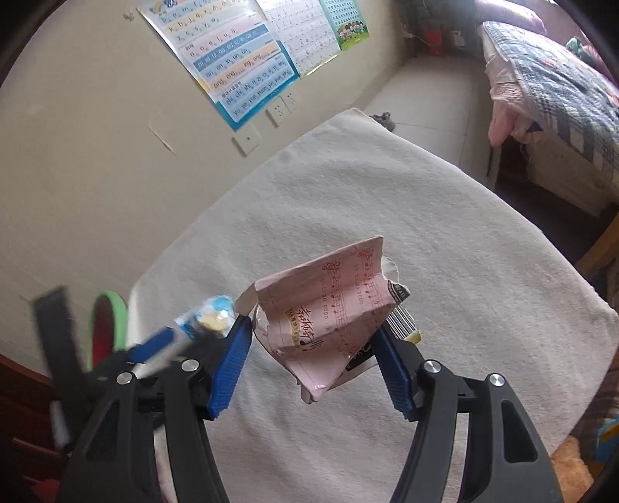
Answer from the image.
Query: What's the distance from my viewpoint to pixel (289, 152)? In cm, please. A rough figure will do. Say it as you would aloud.
Result: Thirty-seven centimetres.
Query: Please tell me the depth of pixel (219, 81) as seen from the camera. In cm, please. A rough figure will do. Say it as you would aloud.
Result: Fifty-three centimetres.
Query: what depth is pixel (175, 156) at
In cm, please. A rough figure will do. Say it as you would aloud.
Result: Fifty-three centimetres.
Query: What depth would a depth sensor at the camera report for pixel (176, 397)? In cm, please. A rough figure will do. Say it as you would aloud.
Result: Six centimetres.
Query: How far does pixel (332, 272) lie from the point of view of this shot? In cm, please. A rough figure will do. Say it as you would aloud.
Result: Ten centimetres.
